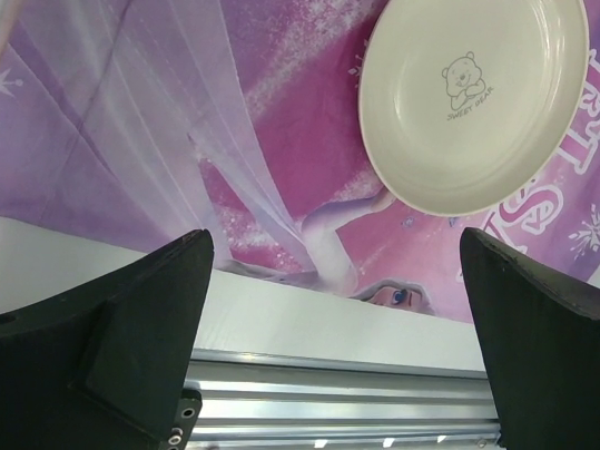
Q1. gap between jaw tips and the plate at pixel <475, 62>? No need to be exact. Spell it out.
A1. two hundred thirty-seven millimetres

